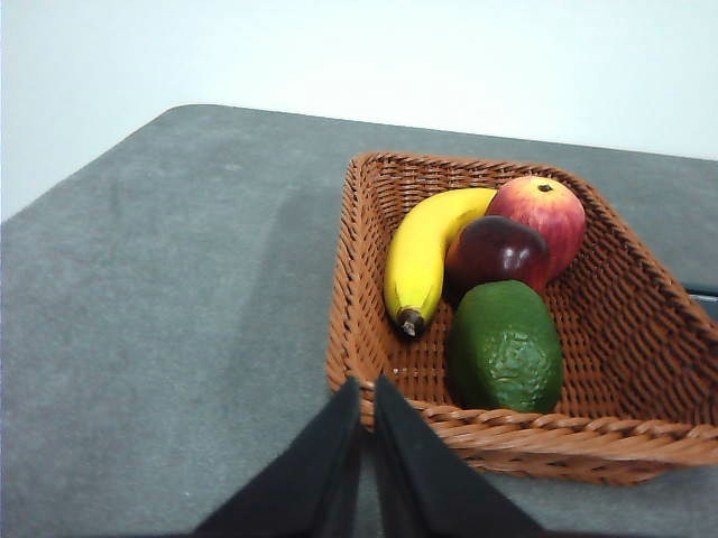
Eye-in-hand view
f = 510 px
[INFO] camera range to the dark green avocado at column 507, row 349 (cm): 23.9
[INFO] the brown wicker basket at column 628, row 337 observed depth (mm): 297
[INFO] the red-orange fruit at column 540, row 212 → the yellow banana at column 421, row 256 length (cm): 8.7
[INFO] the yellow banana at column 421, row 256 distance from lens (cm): 31.7
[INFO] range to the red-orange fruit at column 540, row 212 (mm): 336
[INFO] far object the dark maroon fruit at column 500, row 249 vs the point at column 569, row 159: point at column 569, row 159
